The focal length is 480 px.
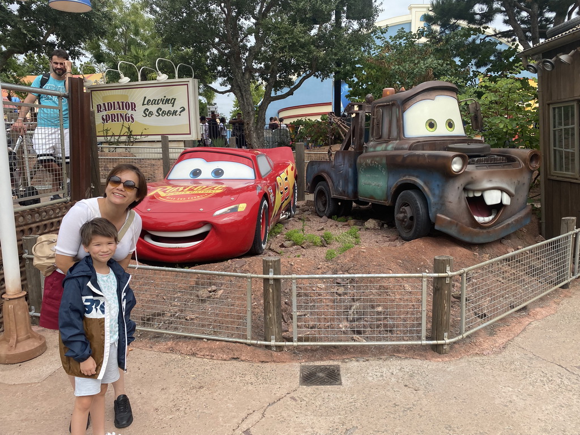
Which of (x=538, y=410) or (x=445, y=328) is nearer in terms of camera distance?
(x=538, y=410)

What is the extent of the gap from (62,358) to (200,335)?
1588 mm

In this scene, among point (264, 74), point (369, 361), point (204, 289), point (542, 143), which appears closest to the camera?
point (369, 361)

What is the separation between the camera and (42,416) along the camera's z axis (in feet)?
10.3

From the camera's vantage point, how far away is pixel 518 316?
4.87m

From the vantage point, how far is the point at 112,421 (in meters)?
3.05

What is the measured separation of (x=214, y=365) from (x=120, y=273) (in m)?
1.46

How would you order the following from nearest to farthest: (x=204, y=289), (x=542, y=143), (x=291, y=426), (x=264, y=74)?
(x=291, y=426) → (x=204, y=289) → (x=542, y=143) → (x=264, y=74)

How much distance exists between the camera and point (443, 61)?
568 inches

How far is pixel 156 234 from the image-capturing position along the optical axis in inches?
213

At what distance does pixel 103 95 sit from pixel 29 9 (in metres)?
4.15

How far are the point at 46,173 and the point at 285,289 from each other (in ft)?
9.31

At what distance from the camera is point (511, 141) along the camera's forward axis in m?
9.20

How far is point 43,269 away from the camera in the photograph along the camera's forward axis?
9.77 ft

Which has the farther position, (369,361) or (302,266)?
(302,266)

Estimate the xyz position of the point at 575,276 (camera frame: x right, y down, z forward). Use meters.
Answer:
(3.43, 0.70, 5.77)

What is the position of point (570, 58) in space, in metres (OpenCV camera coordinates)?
(3.85, -2.19, 6.61)

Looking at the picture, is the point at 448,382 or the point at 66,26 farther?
the point at 66,26

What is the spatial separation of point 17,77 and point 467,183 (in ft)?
94.4

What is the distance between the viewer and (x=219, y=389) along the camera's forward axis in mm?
3436

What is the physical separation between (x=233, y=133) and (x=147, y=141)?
6764mm

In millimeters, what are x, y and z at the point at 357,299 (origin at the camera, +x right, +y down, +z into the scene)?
(664, 809, 4715)

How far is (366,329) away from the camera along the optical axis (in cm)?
425
